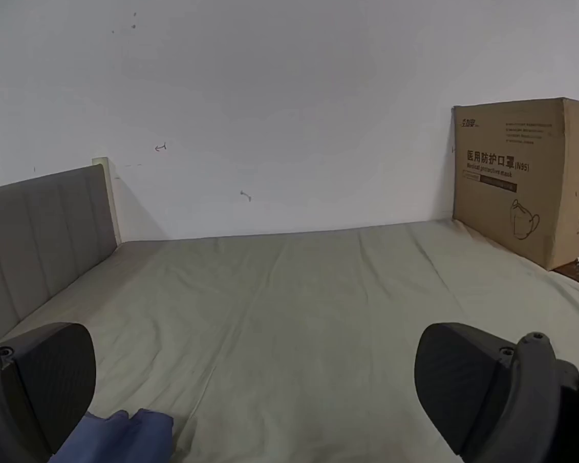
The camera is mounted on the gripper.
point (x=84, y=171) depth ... 88.0 centimeters
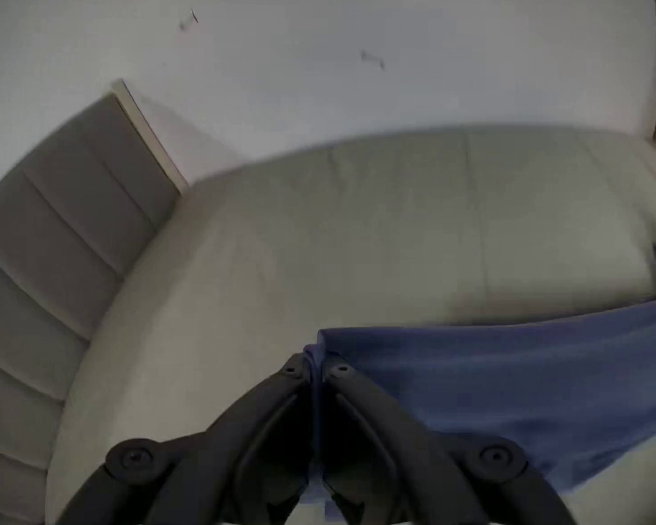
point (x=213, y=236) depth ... 39.5 centimeters
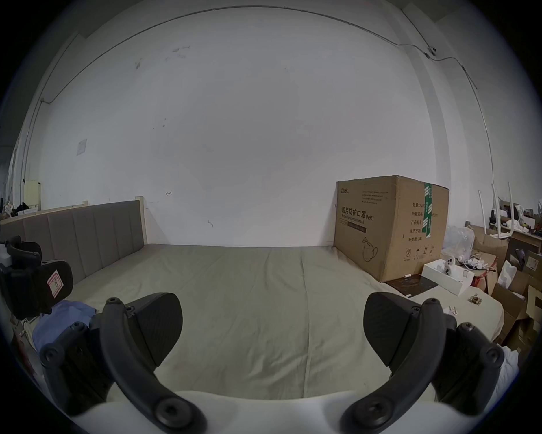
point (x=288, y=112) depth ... 103.7 centimeters
